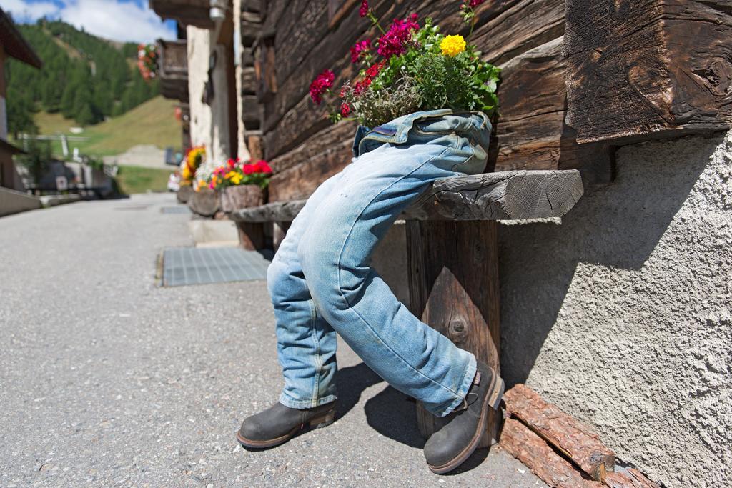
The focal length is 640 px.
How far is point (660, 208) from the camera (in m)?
1.226
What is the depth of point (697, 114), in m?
1.108
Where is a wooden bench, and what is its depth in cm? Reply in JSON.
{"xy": [455, 251], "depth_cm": 143.9}
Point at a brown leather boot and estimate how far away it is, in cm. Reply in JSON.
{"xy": [465, 422], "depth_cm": 136.9}
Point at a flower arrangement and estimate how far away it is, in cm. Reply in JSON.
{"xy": [237, 175], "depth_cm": 423.0}
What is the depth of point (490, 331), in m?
1.476
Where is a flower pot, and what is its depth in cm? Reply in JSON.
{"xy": [241, 197], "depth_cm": 410.6}
